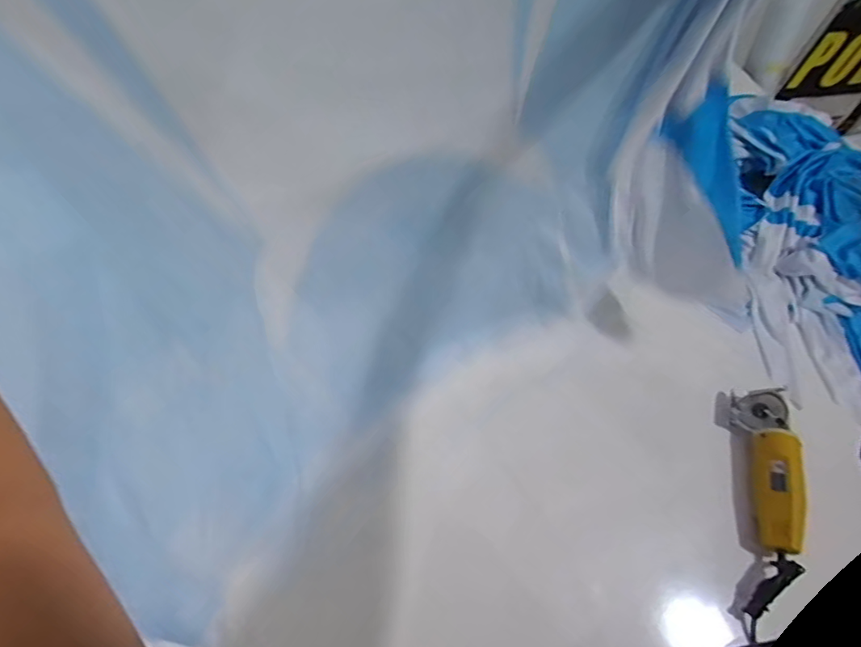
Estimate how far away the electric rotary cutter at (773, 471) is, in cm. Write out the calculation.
Opposite edges: (756, 390), (794, 555)
Actual size across the view ≈ 25.6 cm
Size in the image = √((794 - 756)² + (555 - 390)²) = 169 px
Focal length ≈ 490 px
Distance from the camera = focal length · actual size / size in the image = 490 · 25.6 / 169 = 74.2 cm
